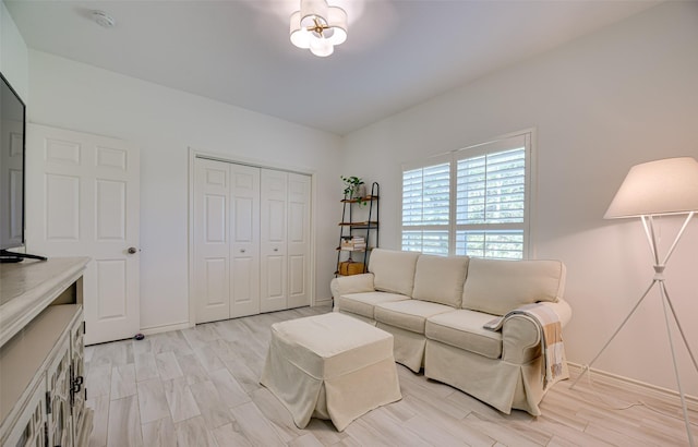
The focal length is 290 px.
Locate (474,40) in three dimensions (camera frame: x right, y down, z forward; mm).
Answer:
(999, -1449, 2314)

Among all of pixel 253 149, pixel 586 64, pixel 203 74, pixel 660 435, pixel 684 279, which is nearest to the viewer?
pixel 660 435

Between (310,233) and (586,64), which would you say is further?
(310,233)

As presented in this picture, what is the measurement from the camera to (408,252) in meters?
3.19

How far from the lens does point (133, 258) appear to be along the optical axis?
2.88m

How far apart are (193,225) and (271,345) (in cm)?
191

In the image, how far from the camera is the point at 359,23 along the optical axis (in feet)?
7.00

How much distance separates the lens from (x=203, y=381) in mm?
2121

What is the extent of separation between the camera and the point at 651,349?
198 cm

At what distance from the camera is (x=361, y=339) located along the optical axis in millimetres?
1855

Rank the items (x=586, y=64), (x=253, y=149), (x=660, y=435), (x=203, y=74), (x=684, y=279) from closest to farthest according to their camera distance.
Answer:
1. (x=660, y=435)
2. (x=684, y=279)
3. (x=586, y=64)
4. (x=203, y=74)
5. (x=253, y=149)

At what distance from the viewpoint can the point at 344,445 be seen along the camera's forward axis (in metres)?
1.52

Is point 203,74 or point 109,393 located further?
point 203,74

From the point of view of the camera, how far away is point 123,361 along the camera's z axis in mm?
2396

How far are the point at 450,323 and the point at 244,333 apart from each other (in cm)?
216

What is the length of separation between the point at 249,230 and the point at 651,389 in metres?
3.91

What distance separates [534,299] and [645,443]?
88 centimetres

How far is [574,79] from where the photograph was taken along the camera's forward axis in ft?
7.60

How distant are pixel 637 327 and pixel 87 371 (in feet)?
13.2

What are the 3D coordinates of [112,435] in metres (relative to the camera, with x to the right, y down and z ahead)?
(-1.26, 1.13, 1.55)

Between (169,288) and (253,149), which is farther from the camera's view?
(253,149)

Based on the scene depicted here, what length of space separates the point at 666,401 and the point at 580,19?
8.71 ft

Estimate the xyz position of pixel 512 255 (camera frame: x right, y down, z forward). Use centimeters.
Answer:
(148, 29, 265)
